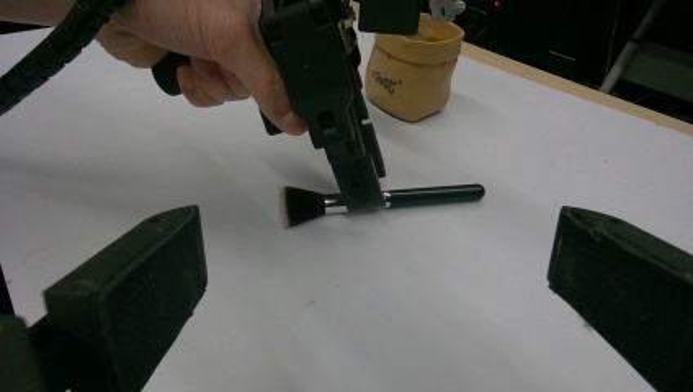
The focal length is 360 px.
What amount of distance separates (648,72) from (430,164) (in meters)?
1.514

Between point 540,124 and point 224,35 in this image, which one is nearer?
point 224,35

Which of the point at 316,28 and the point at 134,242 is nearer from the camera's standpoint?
the point at 134,242

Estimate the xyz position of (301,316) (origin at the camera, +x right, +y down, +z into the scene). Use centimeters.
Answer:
(-2.4, 6.5, 19.2)

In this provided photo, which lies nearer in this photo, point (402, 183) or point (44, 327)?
point (44, 327)

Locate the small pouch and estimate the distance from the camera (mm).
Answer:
(414, 69), 303 mm

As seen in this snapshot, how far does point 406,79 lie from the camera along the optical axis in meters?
0.311

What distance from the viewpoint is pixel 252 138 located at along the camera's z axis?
30.9 centimetres

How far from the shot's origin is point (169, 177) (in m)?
0.267

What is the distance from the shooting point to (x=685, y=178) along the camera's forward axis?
0.968 ft

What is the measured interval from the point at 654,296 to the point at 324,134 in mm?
133

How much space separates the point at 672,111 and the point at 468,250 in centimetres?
193.6

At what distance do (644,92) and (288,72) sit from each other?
5.943 feet

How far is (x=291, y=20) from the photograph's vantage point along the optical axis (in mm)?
152

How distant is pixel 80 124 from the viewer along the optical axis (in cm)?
31.1

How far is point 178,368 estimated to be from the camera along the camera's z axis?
0.555ft

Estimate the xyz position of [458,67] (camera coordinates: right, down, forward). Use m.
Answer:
(0.138, -0.157, 0.435)

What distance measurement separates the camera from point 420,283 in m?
0.211
